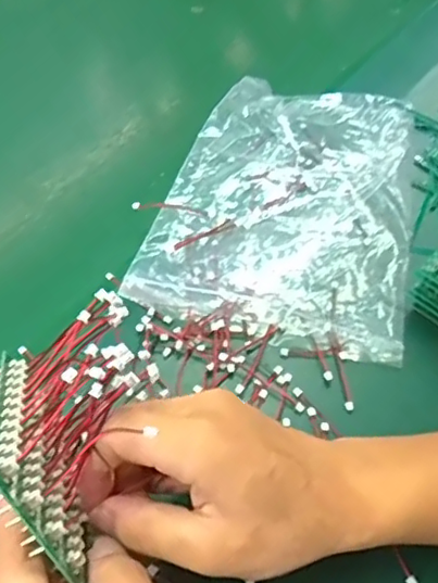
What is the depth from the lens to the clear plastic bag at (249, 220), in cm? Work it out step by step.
Opposite edges: (118, 286), (407, 284)
True size across the line of sight ≈ 20.8 cm
Size in the image = √((407 - 118)² + (286 - 284)²) = 289 px
Focal length ≈ 630 px
Distance = focal length × true size / size in the image = 630 × 20.8 / 289 = 45.3 cm
